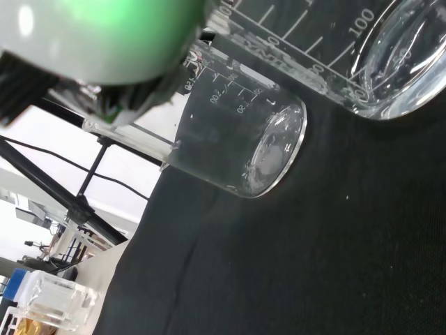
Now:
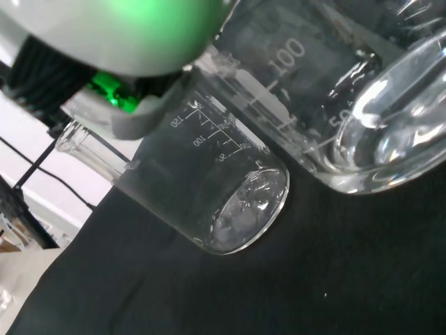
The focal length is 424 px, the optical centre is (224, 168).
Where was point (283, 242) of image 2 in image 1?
[308, 167]
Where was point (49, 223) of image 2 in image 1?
[122, 230]
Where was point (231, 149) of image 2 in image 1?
[247, 98]
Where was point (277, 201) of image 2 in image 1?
[297, 135]
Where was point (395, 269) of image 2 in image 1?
[405, 154]
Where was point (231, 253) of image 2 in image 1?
[265, 192]
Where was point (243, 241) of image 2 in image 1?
[274, 177]
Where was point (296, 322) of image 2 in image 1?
[326, 229]
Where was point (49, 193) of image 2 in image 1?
[115, 202]
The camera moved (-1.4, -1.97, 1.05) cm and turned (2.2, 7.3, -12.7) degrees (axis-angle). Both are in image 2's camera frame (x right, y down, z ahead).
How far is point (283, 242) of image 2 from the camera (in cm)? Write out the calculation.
Match in image 1: (308, 167)
Lens distortion: small
Corrected for the turn = (308, 167) rotated by (-2.2, -7.3, 12.7) degrees = (250, 195)
Parallax in y = 195 − 242 = -47 px
Pixels from centre = 195 − 168 = 27 px
Depth = (focal length × move down − pixels from centre × move ahead) / parallax = (424 × (-1.97) − 27 × 1.05) / (-47) = (-835.28 − 28.35) / (-47) = -863.63 / (-47) = 18.4 cm
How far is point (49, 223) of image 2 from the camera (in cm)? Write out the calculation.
Match in image 1: (122, 230)
Lens distortion: small
Corrected for the turn = (122, 230) rotated by (-2.2, -7.3, 12.7) degrees = (49, 218)
Parallax in y = 218 − 223 = -5 px, too small to triangulate
Estimated depth ≈ 210.6 cm
